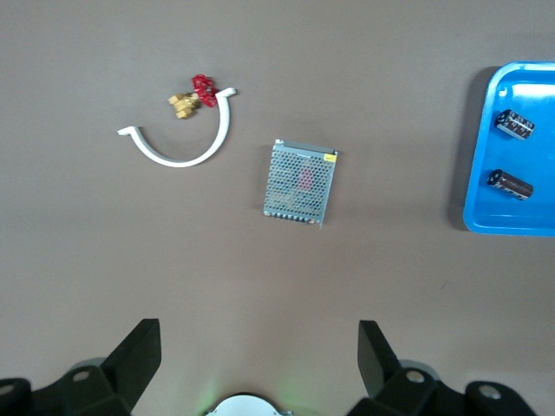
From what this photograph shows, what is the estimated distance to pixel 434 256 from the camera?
0.60m

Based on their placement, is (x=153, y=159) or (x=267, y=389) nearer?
(x=153, y=159)

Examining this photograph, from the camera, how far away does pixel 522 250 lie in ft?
1.94

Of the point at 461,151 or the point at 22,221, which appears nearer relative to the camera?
the point at 461,151

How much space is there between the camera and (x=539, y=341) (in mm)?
639

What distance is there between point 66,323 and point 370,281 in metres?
0.61

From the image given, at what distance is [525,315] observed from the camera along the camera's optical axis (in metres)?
0.63

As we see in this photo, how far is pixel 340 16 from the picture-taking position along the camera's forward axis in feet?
1.65

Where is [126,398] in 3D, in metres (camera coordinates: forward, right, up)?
(0.121, -0.056, -0.068)

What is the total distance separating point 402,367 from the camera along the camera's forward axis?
113mm

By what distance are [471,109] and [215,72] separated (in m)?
0.41

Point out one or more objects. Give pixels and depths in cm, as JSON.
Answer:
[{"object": "capacitors", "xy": [513, 125], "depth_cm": 50.3}, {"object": "tray", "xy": [486, 147], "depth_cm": 54.3}]

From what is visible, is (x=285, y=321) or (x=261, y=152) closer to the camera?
(x=261, y=152)

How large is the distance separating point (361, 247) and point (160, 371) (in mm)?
487

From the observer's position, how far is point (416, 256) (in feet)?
1.98

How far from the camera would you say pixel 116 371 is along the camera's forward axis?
0.11 meters

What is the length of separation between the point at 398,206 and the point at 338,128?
0.17 meters

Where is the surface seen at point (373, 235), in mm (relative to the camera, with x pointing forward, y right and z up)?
(595, 165, -42)
